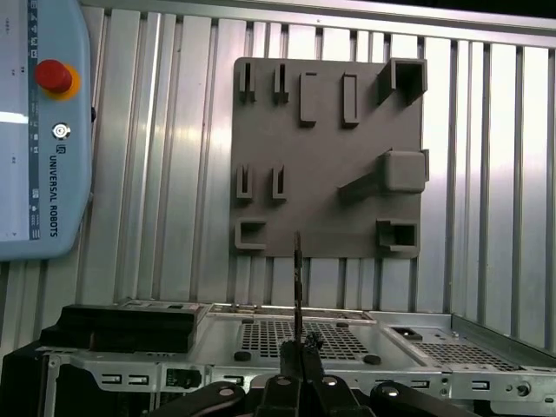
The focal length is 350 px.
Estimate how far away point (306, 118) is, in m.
0.362
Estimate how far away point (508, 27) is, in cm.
40.0
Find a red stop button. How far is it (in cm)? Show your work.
Pixel: (53, 76)
Edges: (42, 87), (64, 66)
Span in the image = √((64 - 42)² + (87 - 66)²) = 30 px
Physical span ≈ 2.8 cm
Depth = focal length × physical span / span in the image = 350 × 2.8 / 30 = 32.7 cm
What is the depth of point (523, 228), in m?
0.383
